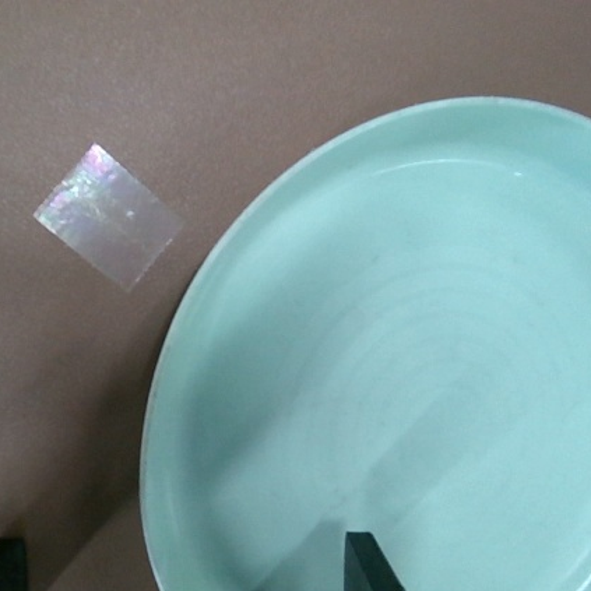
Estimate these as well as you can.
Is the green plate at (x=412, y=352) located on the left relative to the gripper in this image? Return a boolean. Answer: False
